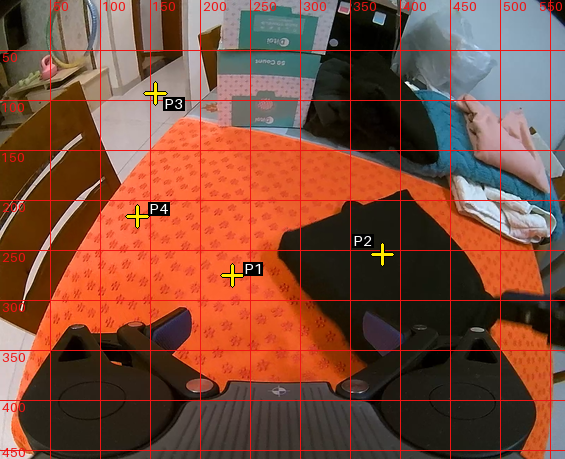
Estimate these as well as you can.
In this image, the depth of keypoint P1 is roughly 283 millimetres.
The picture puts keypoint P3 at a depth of 1977 millimetres.
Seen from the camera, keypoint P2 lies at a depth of 270 millimetres.
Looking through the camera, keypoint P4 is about 306 millimetres away.
